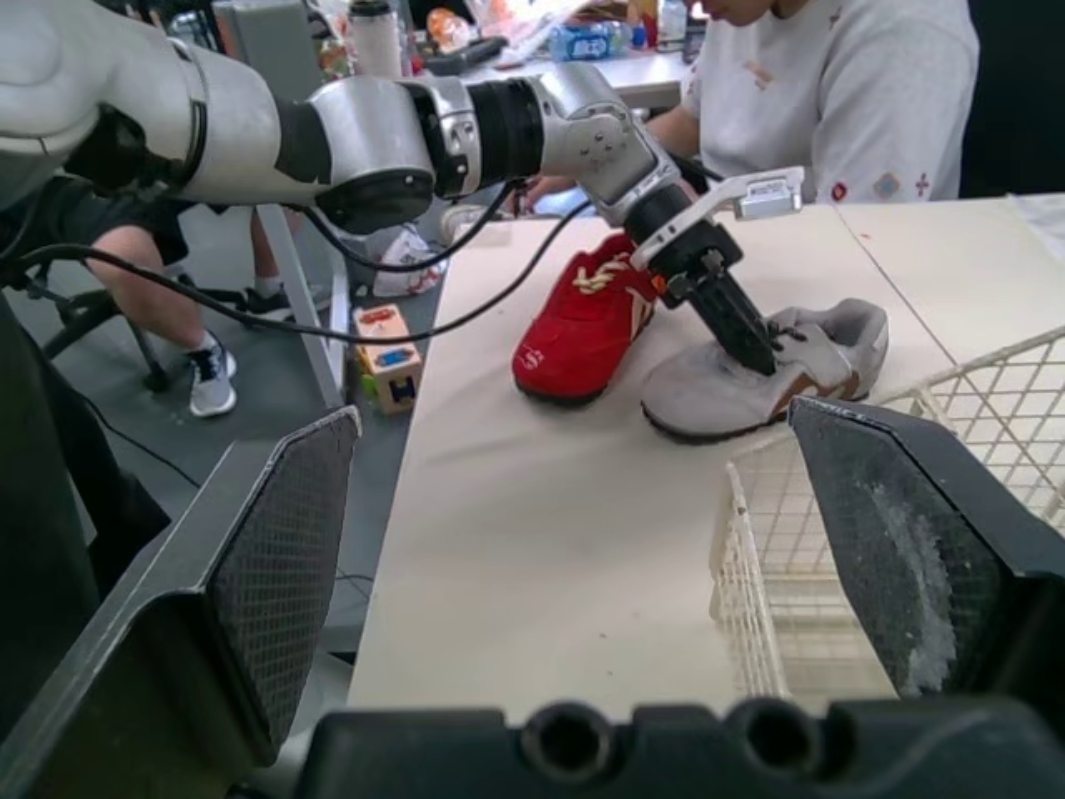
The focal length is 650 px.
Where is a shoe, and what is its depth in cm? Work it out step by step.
Pixel: (701, 398)
Endpoints: (642, 407), (887, 335)
Span in the image = √((887 - 642)² + (407 - 335)²) = 255 px
Real span ≈ 16.2 cm
Distance from the camera = focal length · real span / span in the image = 650 · 16.2 / 255 = 41.3 cm
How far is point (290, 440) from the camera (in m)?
0.08
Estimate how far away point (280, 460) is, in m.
0.08
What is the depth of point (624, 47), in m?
1.53
